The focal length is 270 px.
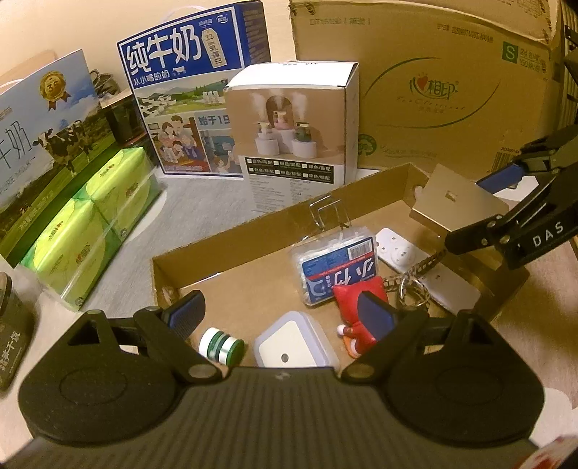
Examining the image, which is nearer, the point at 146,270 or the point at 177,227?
the point at 146,270

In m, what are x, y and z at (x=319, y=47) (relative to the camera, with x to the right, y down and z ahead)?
(0.050, -0.241, 0.296)

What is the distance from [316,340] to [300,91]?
8.47 inches

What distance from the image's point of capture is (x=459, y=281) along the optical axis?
0.763 feet

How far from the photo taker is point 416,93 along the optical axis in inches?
11.85

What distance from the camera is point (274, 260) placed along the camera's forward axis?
30.8 cm

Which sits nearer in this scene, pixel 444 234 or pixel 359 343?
pixel 444 234

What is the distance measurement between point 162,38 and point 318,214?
12.82 inches

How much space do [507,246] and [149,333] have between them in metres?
0.184

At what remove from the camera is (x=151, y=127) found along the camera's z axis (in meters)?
0.402

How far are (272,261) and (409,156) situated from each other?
26.8 cm

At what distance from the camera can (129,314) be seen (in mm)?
274

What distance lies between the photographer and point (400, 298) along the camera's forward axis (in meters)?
0.243

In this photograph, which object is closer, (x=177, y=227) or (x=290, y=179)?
(x=290, y=179)

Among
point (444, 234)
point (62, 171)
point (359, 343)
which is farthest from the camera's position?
point (62, 171)

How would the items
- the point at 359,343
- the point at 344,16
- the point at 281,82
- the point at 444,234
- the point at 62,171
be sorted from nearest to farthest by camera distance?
the point at 444,234 < the point at 359,343 < the point at 281,82 < the point at 344,16 < the point at 62,171

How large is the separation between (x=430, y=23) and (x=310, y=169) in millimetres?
254

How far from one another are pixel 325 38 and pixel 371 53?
0.209ft

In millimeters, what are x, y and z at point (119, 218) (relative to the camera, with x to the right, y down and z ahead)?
(-238, -15, 345)

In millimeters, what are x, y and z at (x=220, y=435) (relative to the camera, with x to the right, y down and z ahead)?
(-12, 40, 39)

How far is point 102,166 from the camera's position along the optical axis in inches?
14.01

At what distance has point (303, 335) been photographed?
190 millimetres

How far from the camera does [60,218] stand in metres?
0.274
